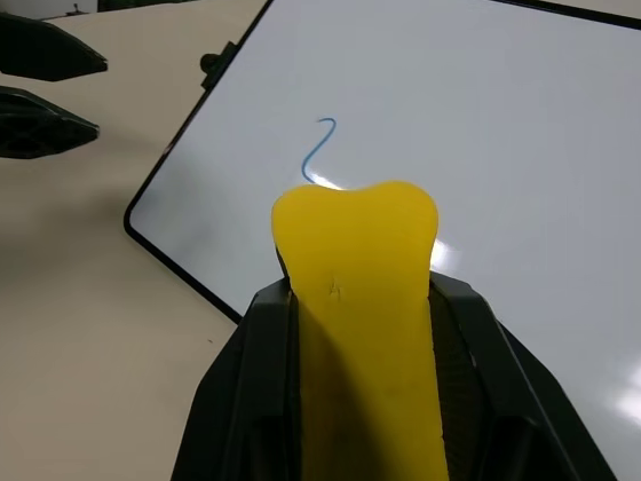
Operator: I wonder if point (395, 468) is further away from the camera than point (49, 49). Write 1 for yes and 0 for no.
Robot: 0
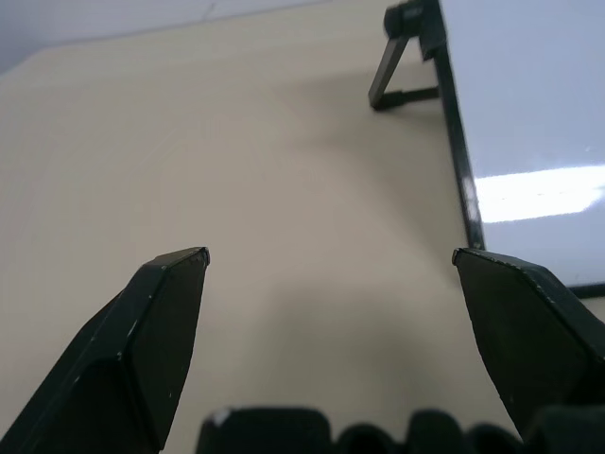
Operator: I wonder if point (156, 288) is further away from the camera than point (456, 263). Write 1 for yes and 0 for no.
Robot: 0
